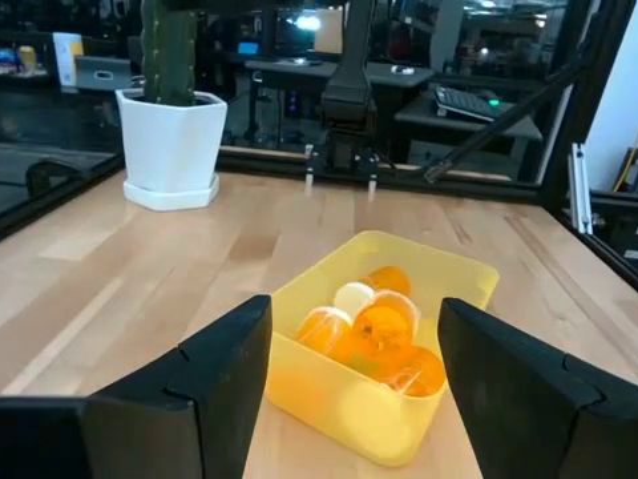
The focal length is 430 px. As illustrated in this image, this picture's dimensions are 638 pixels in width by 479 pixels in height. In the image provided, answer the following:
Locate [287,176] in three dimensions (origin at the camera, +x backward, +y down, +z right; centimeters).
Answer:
(-76.8, -11.2, -5.6)

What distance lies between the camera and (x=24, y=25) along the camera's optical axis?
2.856 metres

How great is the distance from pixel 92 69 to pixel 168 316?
6.422 feet

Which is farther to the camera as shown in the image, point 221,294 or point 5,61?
point 5,61

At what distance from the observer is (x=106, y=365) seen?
0.312m

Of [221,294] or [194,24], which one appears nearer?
[221,294]

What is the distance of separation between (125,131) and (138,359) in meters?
0.339

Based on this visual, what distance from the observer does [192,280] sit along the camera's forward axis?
42.7 centimetres

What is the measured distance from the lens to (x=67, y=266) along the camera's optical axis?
42.7 cm

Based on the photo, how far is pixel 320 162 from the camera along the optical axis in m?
0.759

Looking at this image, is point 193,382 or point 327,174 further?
point 327,174

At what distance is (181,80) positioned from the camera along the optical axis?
536mm

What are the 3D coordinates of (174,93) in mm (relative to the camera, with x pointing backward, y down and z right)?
(-541, -183, -181)

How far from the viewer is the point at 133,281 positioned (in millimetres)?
416

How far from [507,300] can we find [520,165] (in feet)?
2.071

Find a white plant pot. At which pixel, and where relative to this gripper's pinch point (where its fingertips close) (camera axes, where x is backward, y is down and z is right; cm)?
[168,140], offset (-42.5, -14.3, -19.7)

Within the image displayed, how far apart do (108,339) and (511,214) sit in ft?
2.013

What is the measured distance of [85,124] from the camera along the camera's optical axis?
332.3 cm
